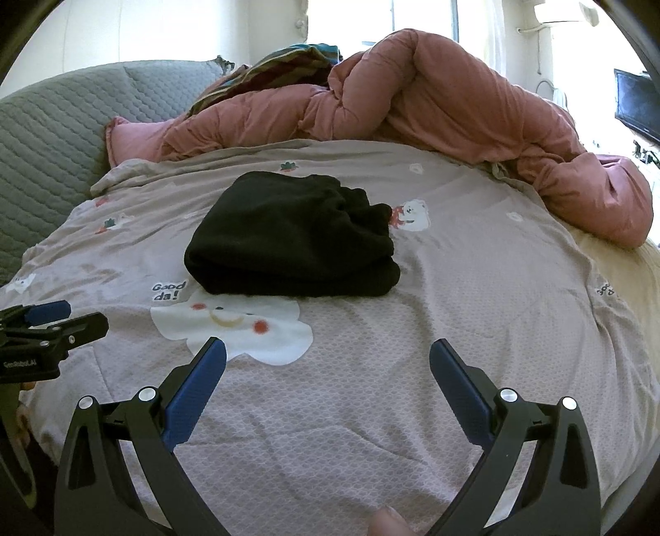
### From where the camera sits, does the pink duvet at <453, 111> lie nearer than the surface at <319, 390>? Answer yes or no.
No.

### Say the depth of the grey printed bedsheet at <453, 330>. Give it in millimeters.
Approximately 184 millimeters.

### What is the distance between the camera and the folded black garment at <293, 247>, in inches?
Approximately 8.5 inches.

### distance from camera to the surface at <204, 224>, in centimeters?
Approximately 23.0 centimeters.

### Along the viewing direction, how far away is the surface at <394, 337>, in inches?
Approximately 7.2 inches.

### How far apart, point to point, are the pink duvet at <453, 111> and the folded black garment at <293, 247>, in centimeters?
Approximately 53.4 centimeters.

